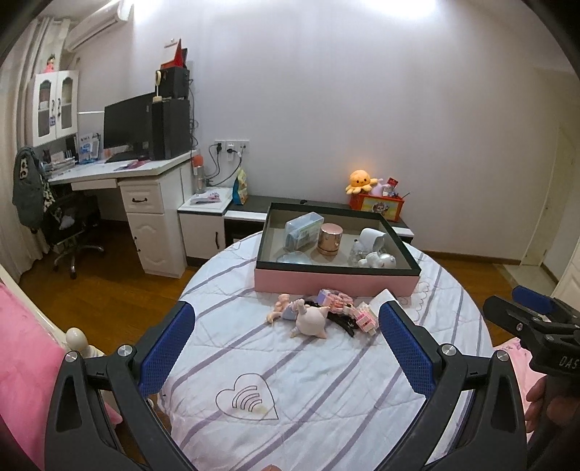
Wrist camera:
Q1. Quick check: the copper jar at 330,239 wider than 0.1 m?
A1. no

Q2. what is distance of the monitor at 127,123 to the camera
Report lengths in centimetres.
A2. 115.0 cm

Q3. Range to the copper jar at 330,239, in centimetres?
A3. 42.9 cm

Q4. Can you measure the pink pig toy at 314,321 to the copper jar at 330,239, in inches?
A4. 7.6 in

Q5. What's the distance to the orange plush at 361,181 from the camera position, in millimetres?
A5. 1306 mm

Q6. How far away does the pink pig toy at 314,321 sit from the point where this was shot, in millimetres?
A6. 274 mm

